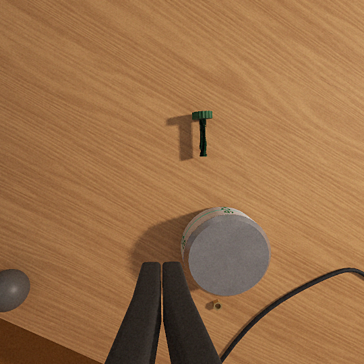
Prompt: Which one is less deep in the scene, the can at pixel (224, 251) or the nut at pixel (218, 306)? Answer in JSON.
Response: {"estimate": "can"}

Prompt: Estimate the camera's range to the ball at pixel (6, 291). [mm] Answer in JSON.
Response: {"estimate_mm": 208}

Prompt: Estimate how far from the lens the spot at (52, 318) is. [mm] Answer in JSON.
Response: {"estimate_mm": 255}

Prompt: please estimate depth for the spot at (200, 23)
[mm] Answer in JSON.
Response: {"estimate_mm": 222}

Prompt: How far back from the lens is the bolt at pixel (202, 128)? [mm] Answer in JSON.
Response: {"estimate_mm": 227}

